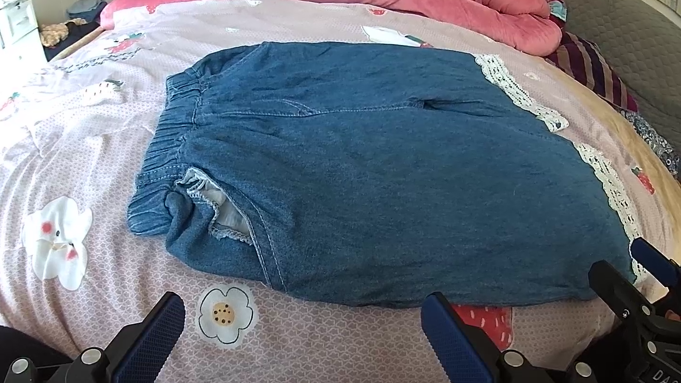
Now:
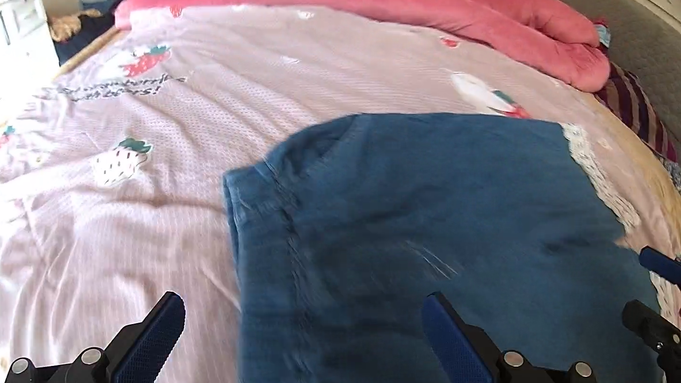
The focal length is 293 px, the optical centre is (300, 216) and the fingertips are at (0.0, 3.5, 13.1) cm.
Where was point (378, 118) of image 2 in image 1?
[278, 43]
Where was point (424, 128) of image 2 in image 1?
[319, 50]
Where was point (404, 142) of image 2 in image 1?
[297, 55]
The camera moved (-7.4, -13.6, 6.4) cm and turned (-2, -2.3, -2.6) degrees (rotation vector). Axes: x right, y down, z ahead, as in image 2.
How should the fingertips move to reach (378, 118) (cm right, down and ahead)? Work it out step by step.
Same point in image 1: (278, 43)
Lens distortion: too large to triangulate
Depth by eye ≈ 24.5 cm
Right of the camera ≈ 7.0 cm
Down from the camera ≈ -8.8 cm
From the fingertips = (right, down, depth) - fingertips = (7.0, -8.8, 24.5) - (0.0, 3.5, 13.1) = (7.0, -12.3, 11.4) cm
Between the fingers? no
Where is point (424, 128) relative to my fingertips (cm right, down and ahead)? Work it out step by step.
Same point in image 1: (319, 50)
Lens distortion: too large to triangulate
Depth by eye ≈ 25.8 cm
Right of the camera ≈ 12.1 cm
Down from the camera ≈ -8.6 cm
From the fingertips = (right, down, depth) - fingertips = (12.1, -8.6, 25.8) - (0.0, 3.5, 13.1) = (12.1, -12.1, 12.7) cm
Between the fingers? no
